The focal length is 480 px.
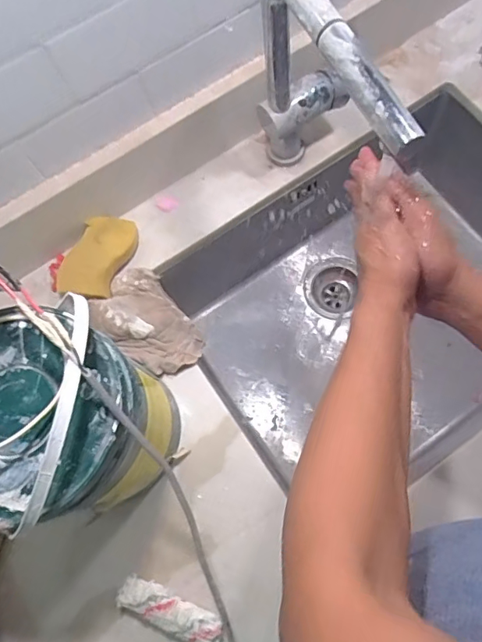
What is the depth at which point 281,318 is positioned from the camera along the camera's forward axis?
0.857 meters

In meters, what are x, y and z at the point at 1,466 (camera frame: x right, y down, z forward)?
(-0.184, 0.113, 0.390)

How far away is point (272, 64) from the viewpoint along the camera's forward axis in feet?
1.745

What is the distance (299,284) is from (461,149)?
1.122 ft

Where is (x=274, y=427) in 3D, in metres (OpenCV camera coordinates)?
(0.057, 0.175, 0.787)

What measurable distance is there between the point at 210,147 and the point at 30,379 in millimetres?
423

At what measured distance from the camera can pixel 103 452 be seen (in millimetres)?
377

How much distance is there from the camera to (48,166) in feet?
1.911

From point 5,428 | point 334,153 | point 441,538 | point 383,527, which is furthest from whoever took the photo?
point 334,153

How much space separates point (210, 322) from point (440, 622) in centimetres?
62.1

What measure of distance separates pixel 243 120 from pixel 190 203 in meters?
0.139

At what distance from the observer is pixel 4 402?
0.402 metres

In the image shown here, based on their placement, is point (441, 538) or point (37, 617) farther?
point (37, 617)

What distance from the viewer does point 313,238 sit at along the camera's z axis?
2.905ft

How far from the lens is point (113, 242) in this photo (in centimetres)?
64.4

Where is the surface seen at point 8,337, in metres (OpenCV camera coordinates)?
(-0.191, 0.014, 0.419)

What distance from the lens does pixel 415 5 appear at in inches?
26.59

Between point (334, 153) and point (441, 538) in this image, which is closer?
point (441, 538)

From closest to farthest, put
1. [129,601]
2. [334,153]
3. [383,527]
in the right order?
[383,527]
[129,601]
[334,153]

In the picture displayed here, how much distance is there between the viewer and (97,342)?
1.324 feet

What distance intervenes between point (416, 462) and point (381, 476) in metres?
0.487

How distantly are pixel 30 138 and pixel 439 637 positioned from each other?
0.571 metres

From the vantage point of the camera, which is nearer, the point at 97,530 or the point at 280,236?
the point at 97,530
